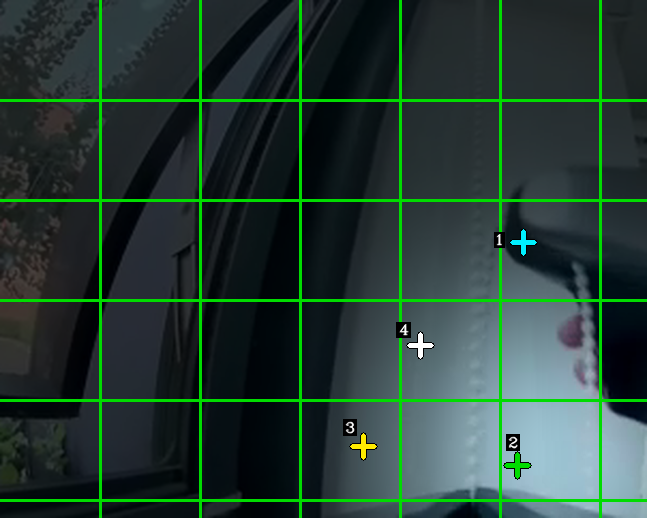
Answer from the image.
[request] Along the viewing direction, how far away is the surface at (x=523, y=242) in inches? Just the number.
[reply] 3.8
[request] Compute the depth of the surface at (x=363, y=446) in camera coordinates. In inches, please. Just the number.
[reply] 8.3
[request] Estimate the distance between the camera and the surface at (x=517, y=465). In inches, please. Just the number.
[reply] 6.0
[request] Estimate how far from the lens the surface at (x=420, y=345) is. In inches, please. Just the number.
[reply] 8.5
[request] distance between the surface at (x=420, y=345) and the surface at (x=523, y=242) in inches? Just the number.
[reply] 5.4
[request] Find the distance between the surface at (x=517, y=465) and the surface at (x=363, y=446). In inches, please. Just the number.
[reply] 4.4
